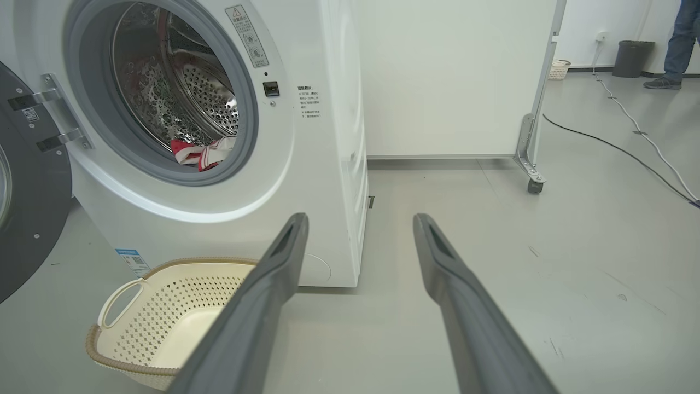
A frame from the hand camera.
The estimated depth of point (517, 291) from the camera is 23.9 inches.
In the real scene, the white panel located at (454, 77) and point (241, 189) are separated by 30.0 inches, point to point.
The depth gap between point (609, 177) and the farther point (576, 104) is 26.8 inches.
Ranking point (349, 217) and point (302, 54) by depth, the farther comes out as point (349, 217).
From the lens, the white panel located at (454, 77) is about 34.0 inches away.
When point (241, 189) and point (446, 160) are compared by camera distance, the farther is point (446, 160).
